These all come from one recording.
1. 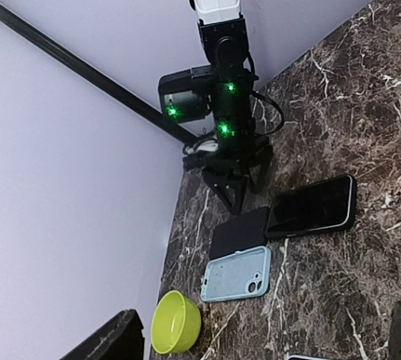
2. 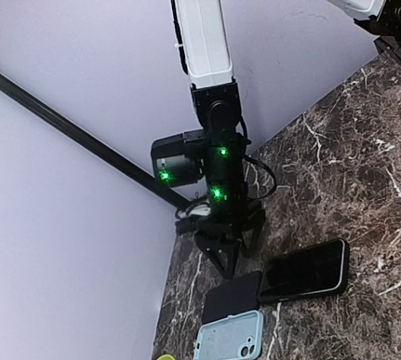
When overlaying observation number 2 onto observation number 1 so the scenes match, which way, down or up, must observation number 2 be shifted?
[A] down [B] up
[B] up
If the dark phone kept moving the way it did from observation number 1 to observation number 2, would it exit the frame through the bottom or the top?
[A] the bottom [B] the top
[A] the bottom
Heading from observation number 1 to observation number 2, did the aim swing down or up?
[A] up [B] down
[A] up
